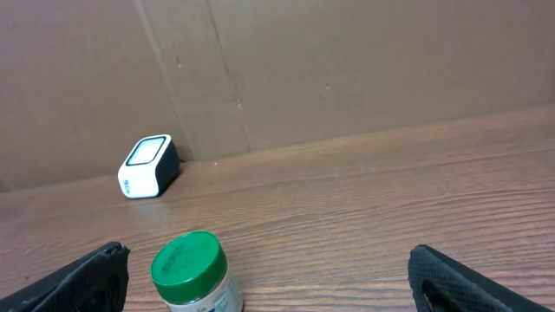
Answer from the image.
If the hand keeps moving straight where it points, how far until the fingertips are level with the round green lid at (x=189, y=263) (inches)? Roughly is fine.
About 5 in, forward only.
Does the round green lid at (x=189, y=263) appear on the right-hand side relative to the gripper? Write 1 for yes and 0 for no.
0
